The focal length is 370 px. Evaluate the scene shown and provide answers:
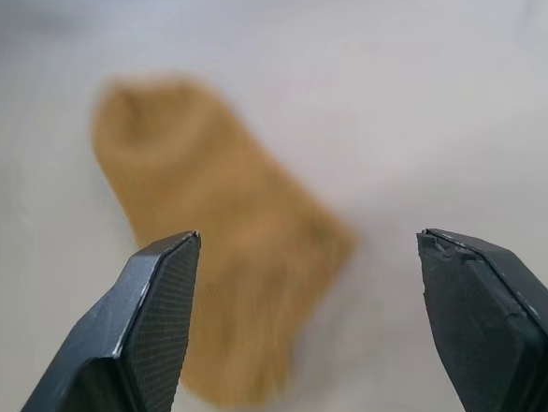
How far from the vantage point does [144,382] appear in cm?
6.2

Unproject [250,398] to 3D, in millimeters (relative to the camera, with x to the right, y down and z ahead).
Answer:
(-8, 67, 126)

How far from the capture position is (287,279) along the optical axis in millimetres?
151

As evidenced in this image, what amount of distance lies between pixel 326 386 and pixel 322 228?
64mm

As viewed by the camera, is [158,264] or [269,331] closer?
[158,264]

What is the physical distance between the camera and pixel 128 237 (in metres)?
0.174

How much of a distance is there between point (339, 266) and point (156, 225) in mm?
86

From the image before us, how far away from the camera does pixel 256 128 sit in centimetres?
20.5

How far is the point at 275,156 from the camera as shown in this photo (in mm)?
195

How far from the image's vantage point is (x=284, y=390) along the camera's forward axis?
5.08 inches

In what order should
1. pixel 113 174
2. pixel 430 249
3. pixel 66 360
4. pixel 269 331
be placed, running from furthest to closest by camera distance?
pixel 113 174
pixel 269 331
pixel 430 249
pixel 66 360

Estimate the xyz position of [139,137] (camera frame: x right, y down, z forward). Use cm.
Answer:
(-7.1, -3.6, 19.3)

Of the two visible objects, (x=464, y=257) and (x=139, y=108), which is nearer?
(x=464, y=257)

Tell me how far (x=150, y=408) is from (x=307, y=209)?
0.387 ft

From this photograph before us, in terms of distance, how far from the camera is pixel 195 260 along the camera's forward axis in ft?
0.331

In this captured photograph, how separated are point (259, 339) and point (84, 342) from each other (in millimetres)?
87

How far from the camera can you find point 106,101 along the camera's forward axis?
195 millimetres

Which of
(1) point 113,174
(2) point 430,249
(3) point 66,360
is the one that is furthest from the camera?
(1) point 113,174

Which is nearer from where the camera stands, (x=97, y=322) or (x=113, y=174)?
(x=97, y=322)

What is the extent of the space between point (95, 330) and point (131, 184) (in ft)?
0.423

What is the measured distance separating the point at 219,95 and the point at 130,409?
18.7 centimetres

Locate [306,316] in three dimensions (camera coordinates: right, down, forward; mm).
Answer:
(12, 43, 142)

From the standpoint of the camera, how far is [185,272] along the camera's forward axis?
8.9cm
